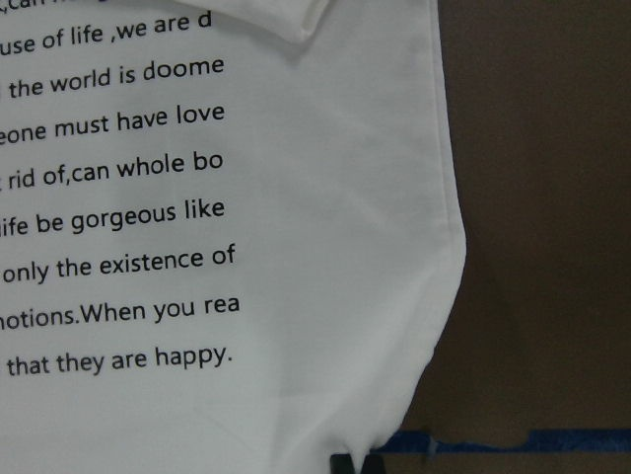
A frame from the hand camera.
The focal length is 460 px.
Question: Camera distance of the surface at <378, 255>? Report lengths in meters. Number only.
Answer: 0.207

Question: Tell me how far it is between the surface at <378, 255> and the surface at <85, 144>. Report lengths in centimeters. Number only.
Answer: 15.0

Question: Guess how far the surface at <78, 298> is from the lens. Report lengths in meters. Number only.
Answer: 0.217

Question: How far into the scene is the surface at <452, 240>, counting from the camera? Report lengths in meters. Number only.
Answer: 0.204

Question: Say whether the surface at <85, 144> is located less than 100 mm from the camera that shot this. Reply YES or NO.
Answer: NO

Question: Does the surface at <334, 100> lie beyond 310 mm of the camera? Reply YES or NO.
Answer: NO

